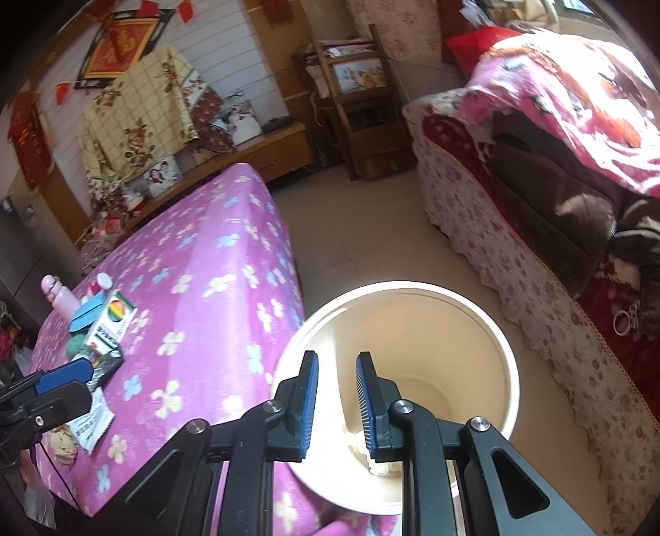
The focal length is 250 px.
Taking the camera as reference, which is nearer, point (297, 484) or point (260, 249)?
point (297, 484)

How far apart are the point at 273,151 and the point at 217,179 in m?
0.74

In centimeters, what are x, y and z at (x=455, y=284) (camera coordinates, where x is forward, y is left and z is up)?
(70.8, -36.8, 2.1)

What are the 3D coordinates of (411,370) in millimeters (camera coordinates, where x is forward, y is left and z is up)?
(426, -139, -142)

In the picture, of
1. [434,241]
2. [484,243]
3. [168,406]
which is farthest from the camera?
[434,241]

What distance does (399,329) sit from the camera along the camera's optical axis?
0.36 meters

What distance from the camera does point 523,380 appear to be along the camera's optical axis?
1.510 feet

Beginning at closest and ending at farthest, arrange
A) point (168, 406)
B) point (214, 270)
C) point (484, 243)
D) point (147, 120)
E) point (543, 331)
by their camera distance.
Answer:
1. point (168, 406)
2. point (214, 270)
3. point (543, 331)
4. point (484, 243)
5. point (147, 120)

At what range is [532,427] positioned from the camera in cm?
38.0

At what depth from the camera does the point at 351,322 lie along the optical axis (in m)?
0.34

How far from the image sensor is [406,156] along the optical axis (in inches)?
48.18

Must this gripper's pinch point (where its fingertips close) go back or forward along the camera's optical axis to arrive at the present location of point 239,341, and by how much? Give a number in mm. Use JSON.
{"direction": "forward", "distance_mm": 101}

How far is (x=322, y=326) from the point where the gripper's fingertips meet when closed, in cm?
18.6

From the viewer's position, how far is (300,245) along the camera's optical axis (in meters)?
1.07

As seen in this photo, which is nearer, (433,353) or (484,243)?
(433,353)

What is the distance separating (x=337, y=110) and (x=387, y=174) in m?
0.46

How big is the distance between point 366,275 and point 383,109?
1055 mm

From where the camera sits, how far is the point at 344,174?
146.6 cm

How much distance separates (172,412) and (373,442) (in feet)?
0.68

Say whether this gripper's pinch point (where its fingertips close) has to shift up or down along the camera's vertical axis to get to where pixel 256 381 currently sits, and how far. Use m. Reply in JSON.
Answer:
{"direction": "down", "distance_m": 0.048}

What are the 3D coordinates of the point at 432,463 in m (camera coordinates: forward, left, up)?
(0.049, -0.025, -0.043)

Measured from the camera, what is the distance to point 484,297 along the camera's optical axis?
25.42 inches

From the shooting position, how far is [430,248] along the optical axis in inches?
33.00

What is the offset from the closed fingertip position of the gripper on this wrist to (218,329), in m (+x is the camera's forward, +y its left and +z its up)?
(0.105, 0.117, -0.002)

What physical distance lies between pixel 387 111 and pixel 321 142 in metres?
0.54

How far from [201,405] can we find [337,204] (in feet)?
3.85

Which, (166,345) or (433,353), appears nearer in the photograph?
(166,345)
